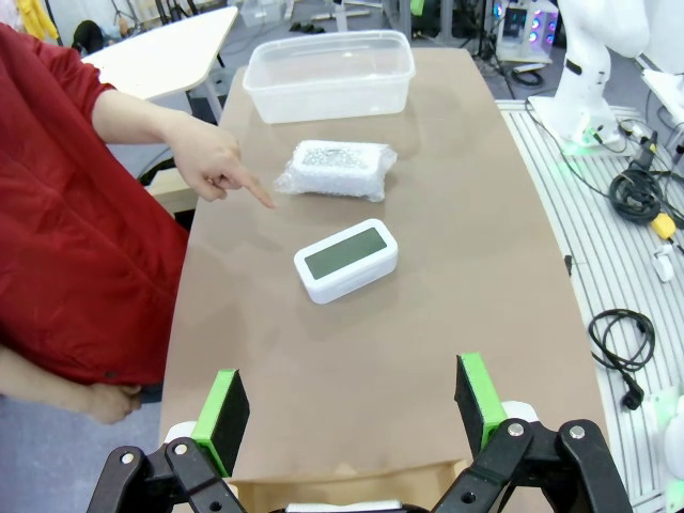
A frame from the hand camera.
Prompt: Where along the depth axis is pixel [605, 73], counting from the camera? No need to be exact.
Response: approx. 67 cm

Prompt: Is pixel [246, 29] less than 700 cm away from where the picture was taken?
Response: yes

Prompt: Would pixel [360, 149] be more than 100 cm from the camera in this shot?
Response: no

Prompt: Which one's nearer, pixel [73, 442] or pixel [41, 364]?
Response: pixel [41, 364]

Prompt: distance camera pixel [290, 449]
No need to be exact.
Response: approx. 43 cm

Prompt: i need the depth for pixel [71, 93]
No need to be exact.
Response: approx. 46 cm

